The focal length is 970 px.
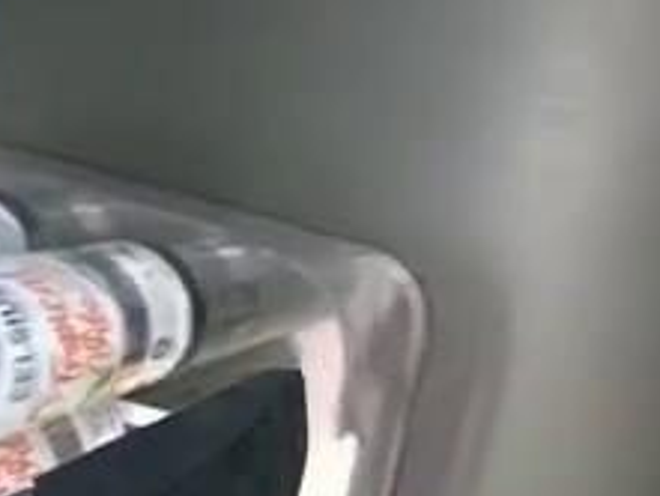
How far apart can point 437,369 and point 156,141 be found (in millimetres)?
146

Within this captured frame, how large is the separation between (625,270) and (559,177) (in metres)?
0.042

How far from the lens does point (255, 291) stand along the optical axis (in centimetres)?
39.8

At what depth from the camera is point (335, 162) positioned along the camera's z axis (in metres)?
0.383

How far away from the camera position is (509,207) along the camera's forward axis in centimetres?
35.8

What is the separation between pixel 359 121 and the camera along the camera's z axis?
1.240ft

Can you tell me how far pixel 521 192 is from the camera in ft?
1.166

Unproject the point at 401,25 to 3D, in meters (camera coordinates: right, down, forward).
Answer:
(0.028, -0.084, 0.368)

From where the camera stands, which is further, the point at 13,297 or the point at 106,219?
the point at 106,219

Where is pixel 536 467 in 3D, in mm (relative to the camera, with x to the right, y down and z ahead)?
(79, 84, 363)

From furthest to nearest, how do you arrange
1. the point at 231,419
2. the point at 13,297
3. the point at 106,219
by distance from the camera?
the point at 106,219 → the point at 13,297 → the point at 231,419

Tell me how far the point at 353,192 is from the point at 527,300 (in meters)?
0.079

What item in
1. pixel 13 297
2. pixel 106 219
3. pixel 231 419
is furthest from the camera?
pixel 106 219

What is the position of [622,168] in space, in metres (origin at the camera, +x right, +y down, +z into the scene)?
(0.106, -0.029, 0.340)

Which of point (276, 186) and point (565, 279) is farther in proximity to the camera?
point (276, 186)

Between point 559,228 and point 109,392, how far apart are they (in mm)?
173

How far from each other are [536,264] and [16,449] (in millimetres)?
192

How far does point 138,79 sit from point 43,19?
49 millimetres

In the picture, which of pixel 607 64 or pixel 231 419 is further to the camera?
pixel 607 64

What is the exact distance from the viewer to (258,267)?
1.301 feet

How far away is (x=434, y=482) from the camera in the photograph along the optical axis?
0.379 meters

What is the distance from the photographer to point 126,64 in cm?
41.5

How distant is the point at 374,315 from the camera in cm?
37.9
